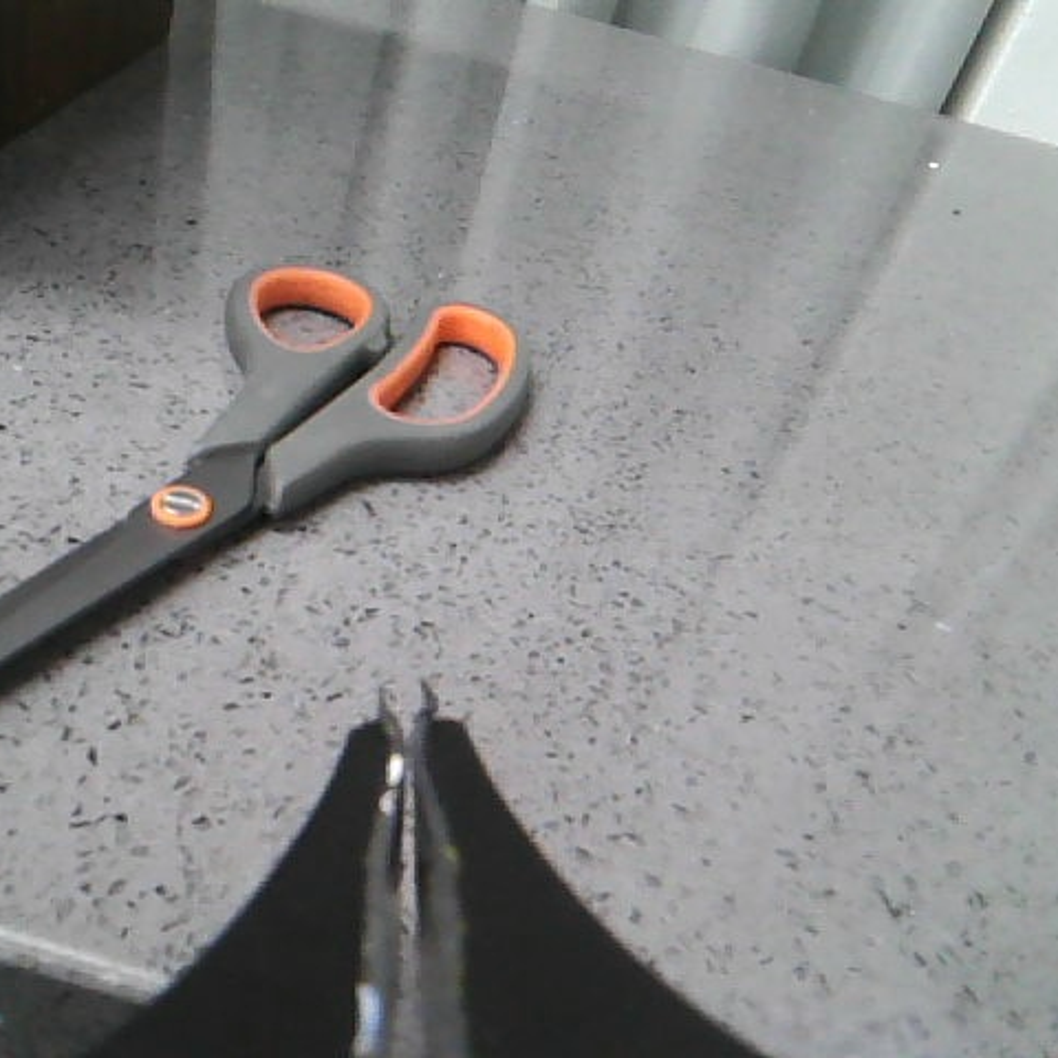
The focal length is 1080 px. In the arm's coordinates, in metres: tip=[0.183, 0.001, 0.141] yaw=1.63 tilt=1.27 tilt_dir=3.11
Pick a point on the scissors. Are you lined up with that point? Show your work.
Scissors: at (278, 455)
Spot straight below the gripper: (326, 1029)
Gap right in the picture ~ -0.017 m
Gap up in the picture ~ 0.119 m
Picture right, in the arm's axes = (cos(yaw), sin(yaw)) = (cos(1.63), sin(1.63)) = (-0.059, 0.998)
Picture up, in the arm's axes = (-sin(yaw), cos(yaw)) = (-0.998, -0.059)
Move = gap right * picture right + gap up * picture up = -0.017 * (-0.059, 0.998) + 0.119 * (-0.998, -0.059) = (-0.118, -0.024) m
New position = tip + move = (0.183, 0.001) + (-0.118, -0.024) = (0.065, -0.023) m
Length of the move = sqrt((-0.118)**2 + (-0.024)**2) = 0.120 m
Lined up (within 0.02 m)? 0.120 >= 0.02, so no
